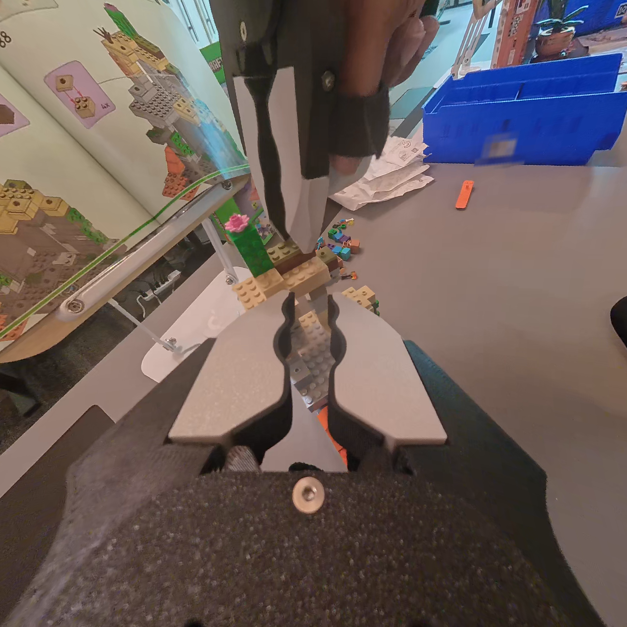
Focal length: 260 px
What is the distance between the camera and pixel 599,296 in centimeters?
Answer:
30.0 centimeters
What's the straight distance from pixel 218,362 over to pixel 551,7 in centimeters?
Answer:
122.5 centimeters
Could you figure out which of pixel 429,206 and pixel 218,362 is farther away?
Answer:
pixel 429,206
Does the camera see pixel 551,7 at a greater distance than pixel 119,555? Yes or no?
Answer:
yes
